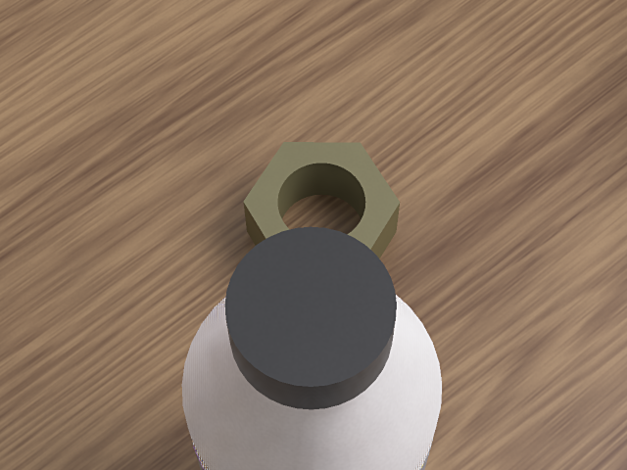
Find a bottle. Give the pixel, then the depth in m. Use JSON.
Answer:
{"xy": [312, 364], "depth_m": 0.229}

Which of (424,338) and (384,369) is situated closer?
(384,369)

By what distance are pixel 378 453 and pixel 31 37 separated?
225mm

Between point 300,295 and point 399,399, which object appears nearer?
point 300,295

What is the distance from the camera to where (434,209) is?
1.315 ft

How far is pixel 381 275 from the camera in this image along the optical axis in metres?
0.24

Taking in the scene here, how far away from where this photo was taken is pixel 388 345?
0.23 m

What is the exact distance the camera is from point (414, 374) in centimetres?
26.0

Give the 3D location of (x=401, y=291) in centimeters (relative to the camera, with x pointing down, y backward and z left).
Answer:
(1.6, -39.0, -2.6)

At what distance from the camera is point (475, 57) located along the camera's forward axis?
42.3 cm

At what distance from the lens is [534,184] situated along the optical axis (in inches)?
15.91

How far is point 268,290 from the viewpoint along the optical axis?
23.4 centimetres

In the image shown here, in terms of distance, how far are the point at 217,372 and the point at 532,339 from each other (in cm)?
15.1

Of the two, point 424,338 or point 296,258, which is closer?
point 296,258

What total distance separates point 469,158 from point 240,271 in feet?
0.61

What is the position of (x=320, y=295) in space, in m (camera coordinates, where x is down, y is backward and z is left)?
(0.011, -0.234, -0.001)

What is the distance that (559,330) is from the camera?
38.4 centimetres

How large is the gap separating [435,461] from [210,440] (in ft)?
0.40
